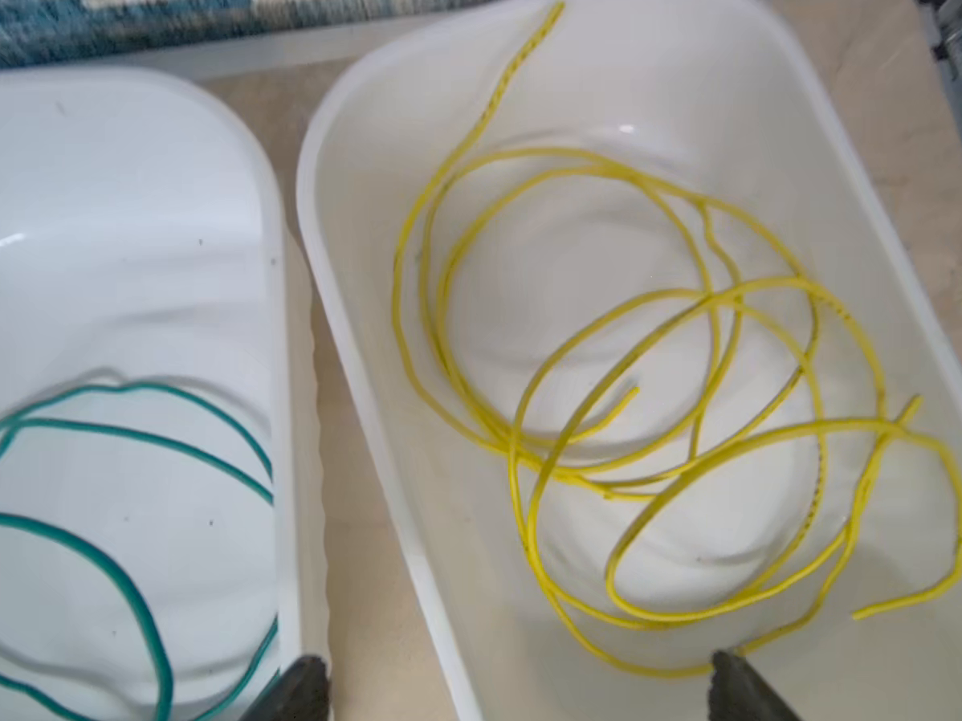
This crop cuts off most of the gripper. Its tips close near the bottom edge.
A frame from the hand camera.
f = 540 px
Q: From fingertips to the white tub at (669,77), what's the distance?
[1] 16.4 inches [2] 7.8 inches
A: [2] 7.8 inches
